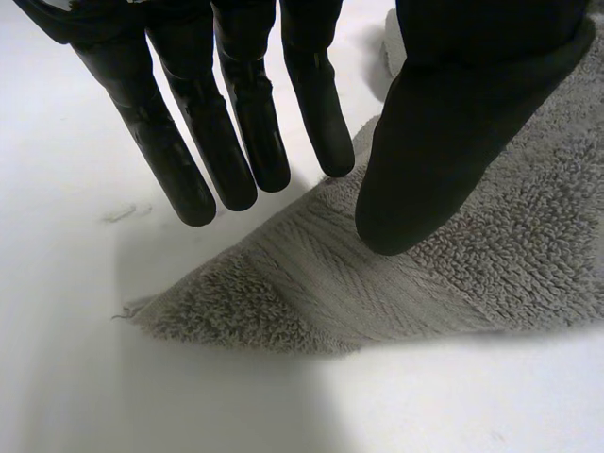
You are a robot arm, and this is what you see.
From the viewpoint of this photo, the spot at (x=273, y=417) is 123 mm away.
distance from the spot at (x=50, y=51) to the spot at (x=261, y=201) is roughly 327 mm
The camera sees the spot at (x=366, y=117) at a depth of 237 mm.
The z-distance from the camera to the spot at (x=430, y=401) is 122 mm.
